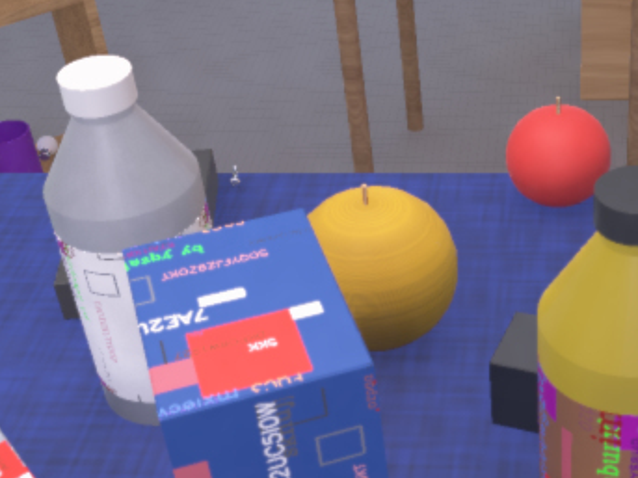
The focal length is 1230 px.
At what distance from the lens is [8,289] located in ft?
2.316

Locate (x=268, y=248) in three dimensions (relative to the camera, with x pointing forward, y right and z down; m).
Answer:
(0.436, -0.017, 0.003)

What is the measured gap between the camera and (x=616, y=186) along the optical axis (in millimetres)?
405

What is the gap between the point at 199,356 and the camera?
392 millimetres

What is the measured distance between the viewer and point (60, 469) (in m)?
0.582

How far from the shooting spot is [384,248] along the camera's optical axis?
57.5 centimetres

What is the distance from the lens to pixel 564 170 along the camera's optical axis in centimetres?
67.3

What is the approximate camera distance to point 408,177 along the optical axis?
75.3 centimetres

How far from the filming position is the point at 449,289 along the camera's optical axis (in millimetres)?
596

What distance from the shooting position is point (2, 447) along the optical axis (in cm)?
49.9
